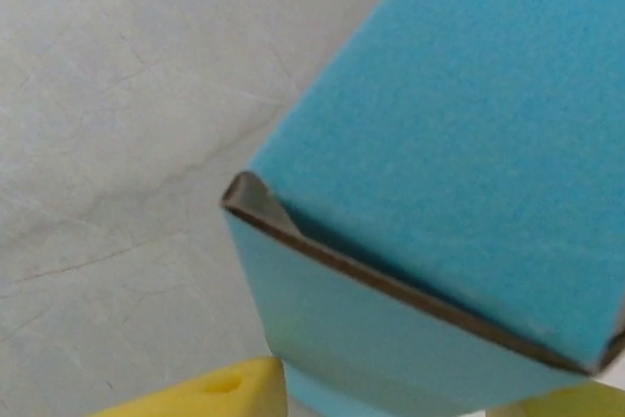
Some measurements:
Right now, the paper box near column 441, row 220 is 5.5 cm from the gripper tips.
